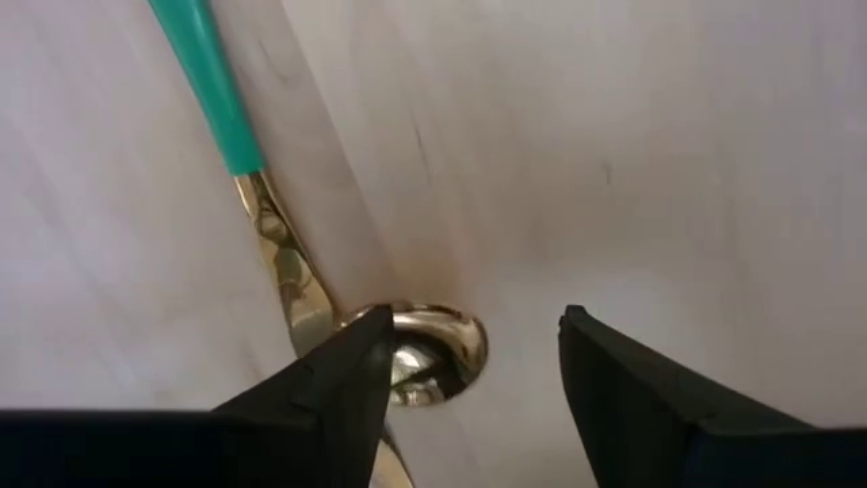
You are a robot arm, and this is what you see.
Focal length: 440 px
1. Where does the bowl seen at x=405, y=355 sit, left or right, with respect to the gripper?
Left.
